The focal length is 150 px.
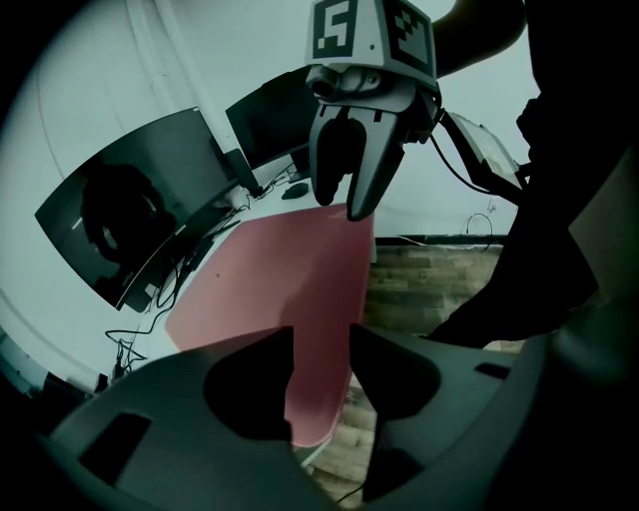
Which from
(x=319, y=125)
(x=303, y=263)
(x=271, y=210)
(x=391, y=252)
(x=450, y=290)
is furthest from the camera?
(x=391, y=252)

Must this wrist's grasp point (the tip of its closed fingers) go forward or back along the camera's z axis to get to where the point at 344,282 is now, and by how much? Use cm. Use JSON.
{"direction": "forward", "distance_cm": 8.5}

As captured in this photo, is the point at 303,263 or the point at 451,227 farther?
the point at 451,227

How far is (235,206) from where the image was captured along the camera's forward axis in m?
0.576

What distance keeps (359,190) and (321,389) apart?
0.186 meters

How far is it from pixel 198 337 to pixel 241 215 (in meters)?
0.482

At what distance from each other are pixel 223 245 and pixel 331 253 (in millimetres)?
361

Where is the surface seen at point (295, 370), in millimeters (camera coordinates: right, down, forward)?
(-27, 123, 136)

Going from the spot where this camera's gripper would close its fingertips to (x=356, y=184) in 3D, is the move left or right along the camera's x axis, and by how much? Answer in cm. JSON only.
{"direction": "right", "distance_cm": 2.1}

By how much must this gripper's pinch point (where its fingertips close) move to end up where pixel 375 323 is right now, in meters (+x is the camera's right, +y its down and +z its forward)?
(0.319, 0.352, 0.707)

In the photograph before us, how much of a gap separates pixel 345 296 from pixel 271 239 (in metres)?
0.226

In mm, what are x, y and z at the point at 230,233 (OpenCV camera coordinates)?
(-312, -78, 470)

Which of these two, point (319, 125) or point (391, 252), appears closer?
point (319, 125)

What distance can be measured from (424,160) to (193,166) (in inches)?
41.71

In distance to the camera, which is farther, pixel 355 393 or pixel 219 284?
pixel 355 393

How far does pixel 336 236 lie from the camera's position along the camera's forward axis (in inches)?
10.43

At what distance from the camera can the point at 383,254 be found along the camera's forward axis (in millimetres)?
1137

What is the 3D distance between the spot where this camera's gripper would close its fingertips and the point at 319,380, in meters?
0.073

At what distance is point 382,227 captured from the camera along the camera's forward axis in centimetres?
106.1

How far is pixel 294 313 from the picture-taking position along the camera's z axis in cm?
18.5

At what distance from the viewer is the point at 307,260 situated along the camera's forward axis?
245 mm

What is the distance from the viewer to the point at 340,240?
25.3cm

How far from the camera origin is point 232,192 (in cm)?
54.2

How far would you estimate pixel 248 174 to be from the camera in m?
0.677

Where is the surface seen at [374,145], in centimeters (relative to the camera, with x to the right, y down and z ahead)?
(4.0, -8.2, 9.3)

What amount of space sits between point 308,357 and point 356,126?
23.2 cm

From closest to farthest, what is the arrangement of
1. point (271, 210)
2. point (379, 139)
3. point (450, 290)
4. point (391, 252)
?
point (379, 139)
point (271, 210)
point (450, 290)
point (391, 252)
